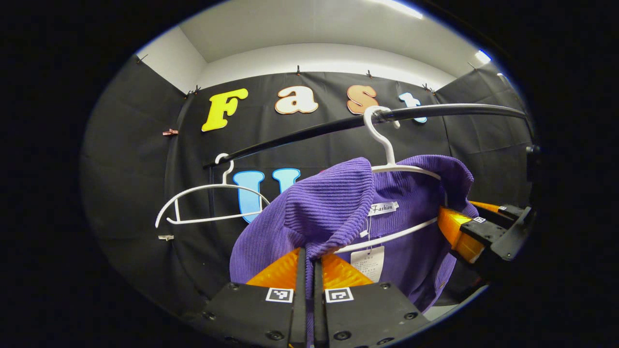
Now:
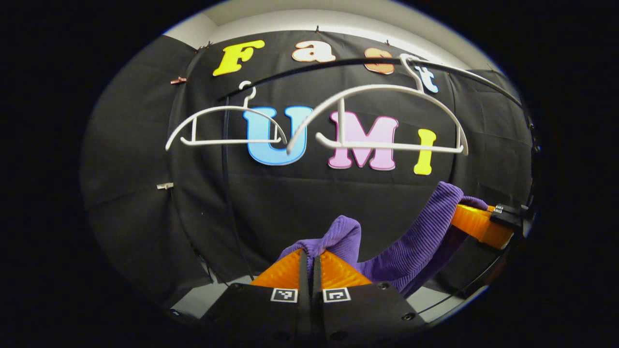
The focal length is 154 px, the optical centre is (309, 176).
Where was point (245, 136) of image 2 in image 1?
[236, 200]
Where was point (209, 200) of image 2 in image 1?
[208, 254]
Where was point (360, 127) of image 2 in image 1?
hidden
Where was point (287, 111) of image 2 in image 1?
[275, 174]
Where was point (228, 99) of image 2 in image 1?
[211, 169]
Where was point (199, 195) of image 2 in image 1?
[199, 248]
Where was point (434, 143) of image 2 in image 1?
hidden
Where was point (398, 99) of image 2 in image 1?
hidden
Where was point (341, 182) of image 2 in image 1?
hidden
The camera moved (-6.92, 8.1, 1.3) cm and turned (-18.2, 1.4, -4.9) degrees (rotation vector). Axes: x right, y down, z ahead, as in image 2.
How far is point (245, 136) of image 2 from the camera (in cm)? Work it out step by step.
Same point in image 1: (236, 200)
Lens distortion: too large to triangulate
Estimated depth ≈ 66.5 cm
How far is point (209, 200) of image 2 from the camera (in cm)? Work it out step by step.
Same point in image 1: (208, 254)
Lens distortion: too large to triangulate
Estimated depth ≈ 75.4 cm
